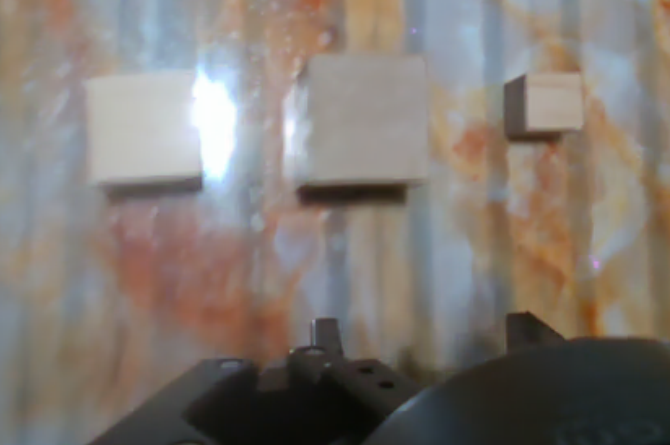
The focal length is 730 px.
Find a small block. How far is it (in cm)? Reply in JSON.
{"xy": [543, 106], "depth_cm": 38.0}
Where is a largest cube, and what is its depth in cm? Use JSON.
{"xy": [363, 122], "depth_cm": 33.6}
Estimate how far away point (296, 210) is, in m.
0.390
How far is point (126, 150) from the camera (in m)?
0.335
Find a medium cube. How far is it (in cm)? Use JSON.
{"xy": [143, 130], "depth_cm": 33.6}
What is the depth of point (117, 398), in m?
0.369
